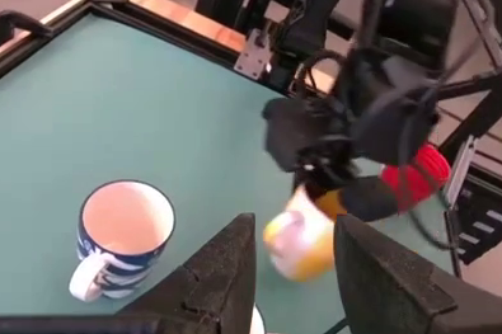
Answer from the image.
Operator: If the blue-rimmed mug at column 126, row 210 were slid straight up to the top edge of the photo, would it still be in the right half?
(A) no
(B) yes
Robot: (A)
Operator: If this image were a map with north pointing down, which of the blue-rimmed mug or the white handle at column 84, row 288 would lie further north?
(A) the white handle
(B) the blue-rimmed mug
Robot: (A)
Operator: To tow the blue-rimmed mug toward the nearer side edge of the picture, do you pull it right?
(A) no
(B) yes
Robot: (A)
